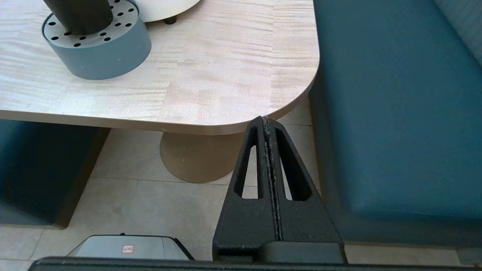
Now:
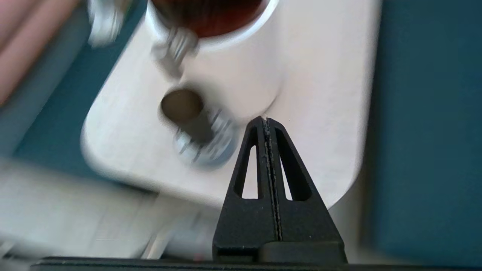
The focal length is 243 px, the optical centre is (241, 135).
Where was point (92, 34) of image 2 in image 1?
out of view
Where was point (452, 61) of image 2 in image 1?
[381, 21]
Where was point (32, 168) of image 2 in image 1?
out of view
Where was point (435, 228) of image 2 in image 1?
[405, 170]
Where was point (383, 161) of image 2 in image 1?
[337, 112]
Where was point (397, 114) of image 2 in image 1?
[342, 67]
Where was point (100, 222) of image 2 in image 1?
out of view
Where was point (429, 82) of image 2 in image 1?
[366, 38]
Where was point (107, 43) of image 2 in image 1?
out of view
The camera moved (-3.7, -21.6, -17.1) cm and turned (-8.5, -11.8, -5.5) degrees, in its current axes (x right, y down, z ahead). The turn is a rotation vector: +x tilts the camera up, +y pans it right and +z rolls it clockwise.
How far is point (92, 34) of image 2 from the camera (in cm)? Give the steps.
Same point in image 1: out of view, so can't triangulate
Depth ≈ 119.9 cm
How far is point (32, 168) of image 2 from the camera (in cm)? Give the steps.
Same point in image 1: out of view, so can't triangulate
Depth ≈ 99.1 cm
